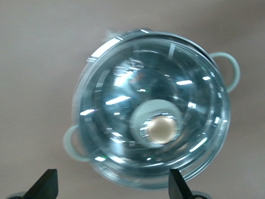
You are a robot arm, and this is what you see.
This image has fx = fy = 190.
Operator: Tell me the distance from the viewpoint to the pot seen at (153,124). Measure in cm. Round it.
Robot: Approximately 25 centimeters.
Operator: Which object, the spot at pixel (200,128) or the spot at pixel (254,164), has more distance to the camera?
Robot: The spot at pixel (254,164).
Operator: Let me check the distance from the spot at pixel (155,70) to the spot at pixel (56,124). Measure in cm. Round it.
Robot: Approximately 26 centimeters.
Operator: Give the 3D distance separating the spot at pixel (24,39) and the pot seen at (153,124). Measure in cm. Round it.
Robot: Approximately 32 centimeters.
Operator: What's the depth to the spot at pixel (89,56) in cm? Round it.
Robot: Approximately 40 centimeters.
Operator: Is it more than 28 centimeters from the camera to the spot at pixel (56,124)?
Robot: Yep.
